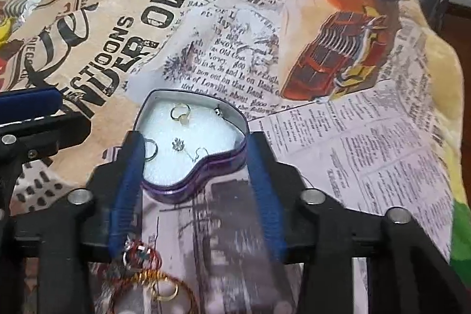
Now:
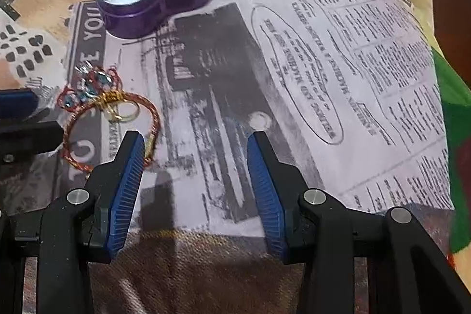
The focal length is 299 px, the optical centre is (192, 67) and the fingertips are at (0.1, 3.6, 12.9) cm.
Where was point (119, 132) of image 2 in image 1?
[160, 310]
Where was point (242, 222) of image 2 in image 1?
out of view
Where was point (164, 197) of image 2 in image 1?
out of view
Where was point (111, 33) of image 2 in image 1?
[148, 195]
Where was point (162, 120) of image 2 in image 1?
[198, 304]
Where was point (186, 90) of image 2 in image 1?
[221, 278]
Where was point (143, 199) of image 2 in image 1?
out of view
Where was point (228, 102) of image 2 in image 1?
[257, 291]
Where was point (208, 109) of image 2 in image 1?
[239, 296]
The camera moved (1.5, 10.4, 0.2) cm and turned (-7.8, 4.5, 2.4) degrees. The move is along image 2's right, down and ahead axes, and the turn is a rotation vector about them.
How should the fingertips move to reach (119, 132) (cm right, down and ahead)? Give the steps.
Match in image 1: (160, 310)
Lens distortion: too large to triangulate
Estimated depth ≈ 16.9 cm
Right of the camera ≈ -4.3 cm
Down from the camera ≈ 3.9 cm
From the fingertips = (right, down, depth) - fingertips = (-4.3, 3.9, 16.9) - (0.1, 3.6, 12.9) = (-4.4, 0.3, 4.0) cm
Between the fingers? no
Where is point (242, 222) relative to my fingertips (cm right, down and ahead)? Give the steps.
Match in image 1: out of view, so can't triangulate
Estimated depth ≈ 12.5 cm
Right of the camera ≈ 2.3 cm
Down from the camera ≈ 7.2 cm
From the fingertips = (right, down, depth) - fingertips = (2.3, 7.2, 12.5) - (0.1, 3.6, 12.9) = (2.2, 3.6, -0.4) cm
Between the fingers? no
